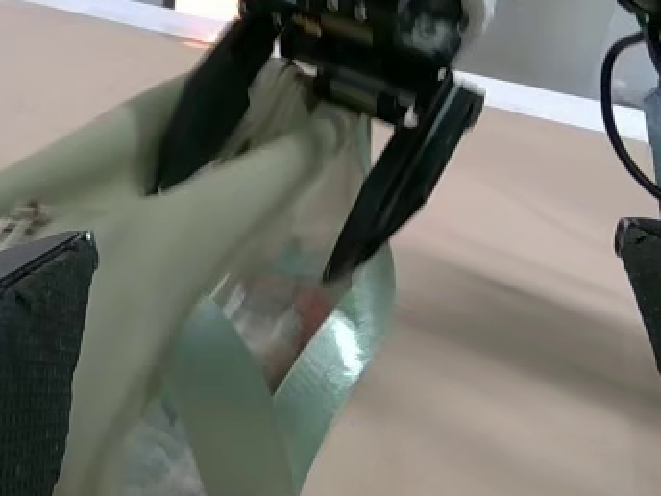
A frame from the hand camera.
How far off is the point at (x=54, y=377) from whoever took this picture in centimeters? 8.6 cm
Need depth of the point at (x=429, y=100) from the camera. Answer in centimeters. 23.8 cm
I want to know how far the point at (x=533, y=456) is from the point at (x=54, y=377). Answer in centimeters. 29.5 cm
i need the depth for the point at (x=533, y=456)
Answer in centimeters. 34.3 cm
which is nearer, the point at (x=627, y=416) or the point at (x=25, y=206) The point at (x=25, y=206)
